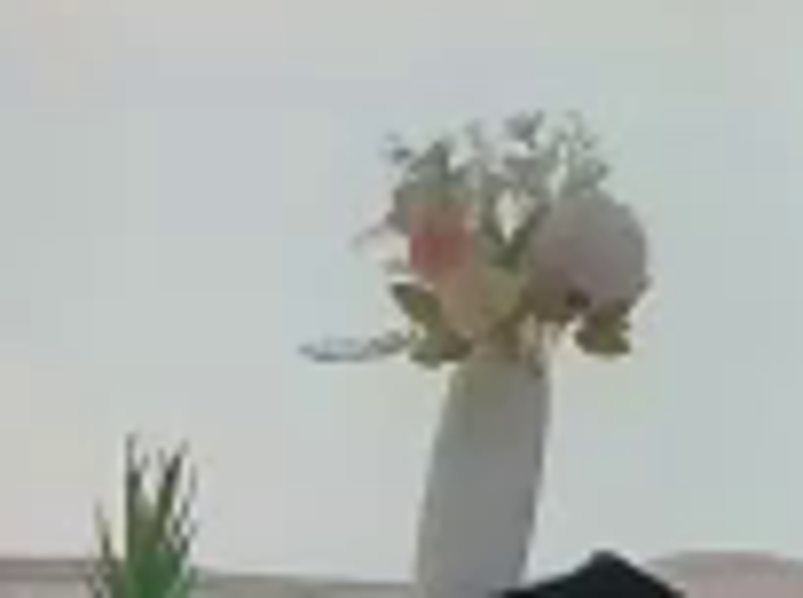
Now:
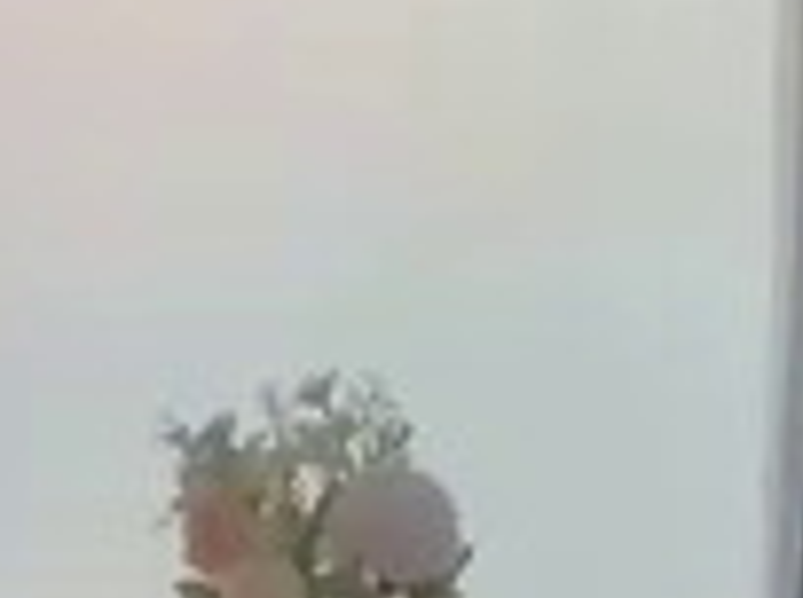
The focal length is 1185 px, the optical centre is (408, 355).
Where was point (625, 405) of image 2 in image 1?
[749, 198]
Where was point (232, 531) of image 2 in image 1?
[445, 241]
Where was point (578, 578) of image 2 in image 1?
[697, 353]
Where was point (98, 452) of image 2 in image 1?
[265, 191]
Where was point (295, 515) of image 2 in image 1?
[497, 236]
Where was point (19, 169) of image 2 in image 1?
out of view
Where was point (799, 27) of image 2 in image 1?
out of view
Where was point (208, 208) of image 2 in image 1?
out of view
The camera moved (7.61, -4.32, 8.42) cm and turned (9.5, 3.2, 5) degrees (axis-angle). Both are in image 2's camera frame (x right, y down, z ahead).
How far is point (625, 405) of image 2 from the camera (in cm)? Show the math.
In image 1: (749, 198)
Lens distortion: too large to triangulate
Depth by eye ≈ 134.5 cm
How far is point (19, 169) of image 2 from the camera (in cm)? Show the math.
In image 1: out of view, so can't triangulate
Depth by eye ≈ 104.9 cm
